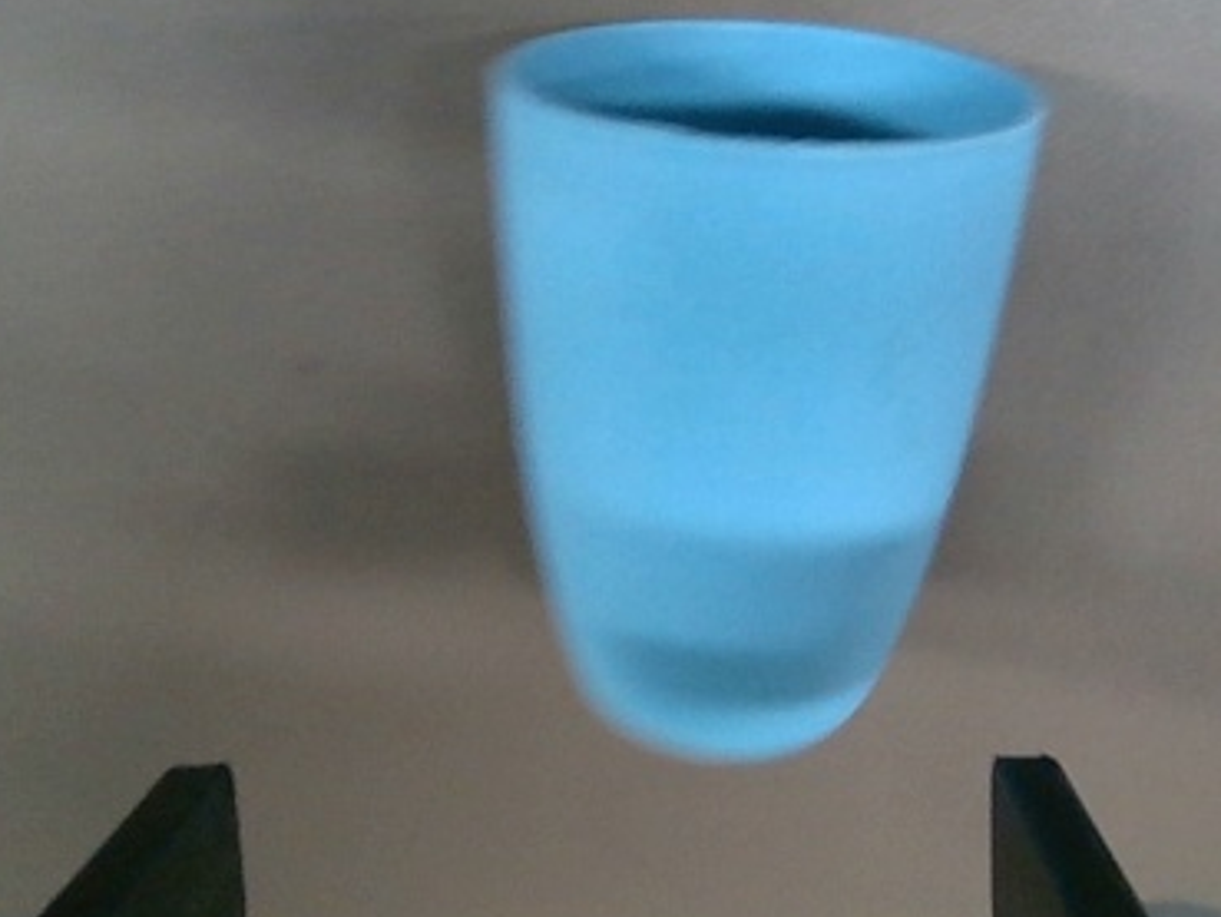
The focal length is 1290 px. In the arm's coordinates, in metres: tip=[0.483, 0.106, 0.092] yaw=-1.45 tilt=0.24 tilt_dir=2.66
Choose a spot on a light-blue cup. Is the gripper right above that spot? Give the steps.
Light-blue cup: pixel (756, 220)
Going straight down, the gripper lands at: (657, 657)
Offset right in the image ~ 0.016 m
Offset up in the image ~ 0.070 m
Image right, in the arm's axes = (cos(yaw), sin(yaw)) = (cos(-1.45), sin(-1.45)) = (0.121, -0.993)
Image up, in the arm's axes = (-sin(yaw), cos(yaw)) = (0.993, 0.121)
Move = offset right * image right + offset up * image up = 0.016 * (0.121, -0.993) + 0.070 * (0.993, 0.121) = (0.071, -0.007) m
Goal = tip + move = (0.483, 0.106) + (0.071, -0.007) = (0.554, 0.099) m
Distance to move = sqrt(0.071**2 + (-0.007)**2) = 0.071 m
Lined up (within 0.02 m)? 0.071 >= 0.02, so no
